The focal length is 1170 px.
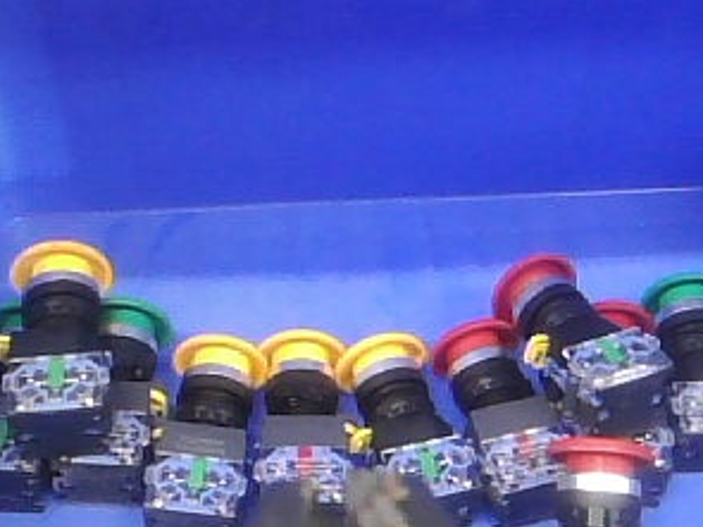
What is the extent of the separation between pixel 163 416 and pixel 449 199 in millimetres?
189

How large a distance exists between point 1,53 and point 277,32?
4.43 inches

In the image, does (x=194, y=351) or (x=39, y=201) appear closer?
(x=194, y=351)

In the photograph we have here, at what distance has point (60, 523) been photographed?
43.6 centimetres

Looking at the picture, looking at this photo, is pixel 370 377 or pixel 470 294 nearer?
pixel 370 377

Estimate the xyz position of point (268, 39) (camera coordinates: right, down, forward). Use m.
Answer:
(-0.035, -0.093, 0.486)

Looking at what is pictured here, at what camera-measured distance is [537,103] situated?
52.4cm

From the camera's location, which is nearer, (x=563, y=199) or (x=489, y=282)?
(x=489, y=282)

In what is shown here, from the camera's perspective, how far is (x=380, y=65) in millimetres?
500

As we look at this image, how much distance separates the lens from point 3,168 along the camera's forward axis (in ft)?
1.696

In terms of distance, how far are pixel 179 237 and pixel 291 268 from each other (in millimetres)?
55

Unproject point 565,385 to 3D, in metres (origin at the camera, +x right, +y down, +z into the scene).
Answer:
(0.079, 0.045, 0.432)

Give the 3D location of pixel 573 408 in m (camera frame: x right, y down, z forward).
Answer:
(0.082, 0.054, 0.433)

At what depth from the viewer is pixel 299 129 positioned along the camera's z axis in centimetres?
52.2

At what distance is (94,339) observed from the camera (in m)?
0.426

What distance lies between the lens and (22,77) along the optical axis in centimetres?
48.8

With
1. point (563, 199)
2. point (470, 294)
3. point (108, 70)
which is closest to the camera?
point (108, 70)

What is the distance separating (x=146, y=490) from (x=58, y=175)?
0.167 metres

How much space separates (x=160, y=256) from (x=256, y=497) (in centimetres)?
14.5

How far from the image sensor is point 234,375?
44.9 centimetres

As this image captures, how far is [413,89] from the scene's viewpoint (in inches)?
20.14

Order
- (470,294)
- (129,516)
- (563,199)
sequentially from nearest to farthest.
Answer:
(129,516) < (470,294) < (563,199)

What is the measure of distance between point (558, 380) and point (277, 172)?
0.174 m
